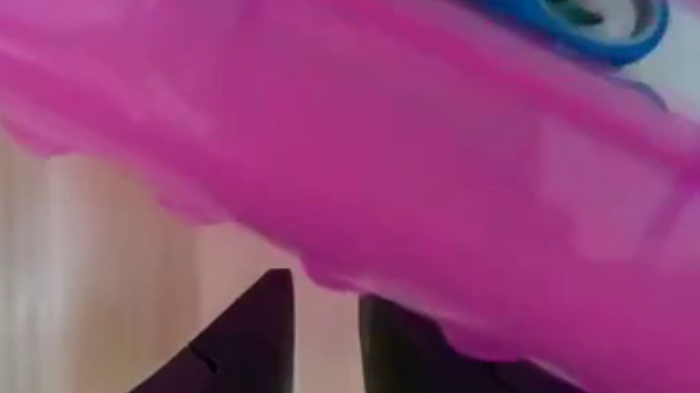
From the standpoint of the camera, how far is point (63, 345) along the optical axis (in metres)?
0.175

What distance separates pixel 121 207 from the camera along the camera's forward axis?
18.3cm

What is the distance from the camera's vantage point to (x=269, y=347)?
0.075 meters

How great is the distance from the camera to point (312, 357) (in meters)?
0.193

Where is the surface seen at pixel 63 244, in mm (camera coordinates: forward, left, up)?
(178, 85, -14)

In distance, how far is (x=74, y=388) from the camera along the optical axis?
0.574 feet

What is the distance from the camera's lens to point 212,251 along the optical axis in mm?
189

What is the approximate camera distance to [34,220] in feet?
0.581

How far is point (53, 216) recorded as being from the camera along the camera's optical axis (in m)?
0.179

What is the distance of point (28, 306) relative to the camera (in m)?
0.174
